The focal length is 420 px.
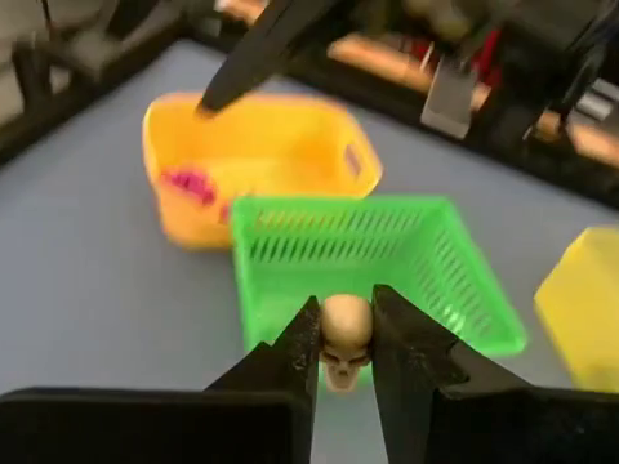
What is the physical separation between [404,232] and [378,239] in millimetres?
19

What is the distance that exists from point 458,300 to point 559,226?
196 millimetres

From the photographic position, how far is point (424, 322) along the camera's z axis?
3.27 inches

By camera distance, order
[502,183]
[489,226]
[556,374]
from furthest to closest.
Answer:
[502,183], [489,226], [556,374]

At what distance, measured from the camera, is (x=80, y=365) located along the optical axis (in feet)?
0.703

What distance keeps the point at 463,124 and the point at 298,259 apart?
0.266m

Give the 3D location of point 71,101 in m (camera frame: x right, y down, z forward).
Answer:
(-0.194, -0.107, 0.330)

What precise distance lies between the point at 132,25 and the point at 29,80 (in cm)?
26.1

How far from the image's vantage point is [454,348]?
0.073m

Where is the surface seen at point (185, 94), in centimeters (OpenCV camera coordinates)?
(-12.0, -13.2, 39.6)

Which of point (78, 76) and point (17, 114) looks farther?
point (78, 76)

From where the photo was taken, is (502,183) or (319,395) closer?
(319,395)

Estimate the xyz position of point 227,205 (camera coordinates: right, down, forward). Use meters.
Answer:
(-0.061, -0.019, 0.307)

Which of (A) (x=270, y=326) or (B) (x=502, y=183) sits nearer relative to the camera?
(A) (x=270, y=326)

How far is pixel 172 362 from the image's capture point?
0.750 feet

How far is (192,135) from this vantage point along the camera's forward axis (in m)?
0.316

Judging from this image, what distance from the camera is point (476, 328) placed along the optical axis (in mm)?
258

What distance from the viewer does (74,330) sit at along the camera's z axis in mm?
225

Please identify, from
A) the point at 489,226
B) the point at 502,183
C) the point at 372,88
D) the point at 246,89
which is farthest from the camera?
the point at 372,88

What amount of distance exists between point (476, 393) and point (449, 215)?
9.45 inches

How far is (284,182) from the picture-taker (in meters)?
0.343

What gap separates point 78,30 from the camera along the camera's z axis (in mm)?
382

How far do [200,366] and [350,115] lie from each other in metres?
0.307
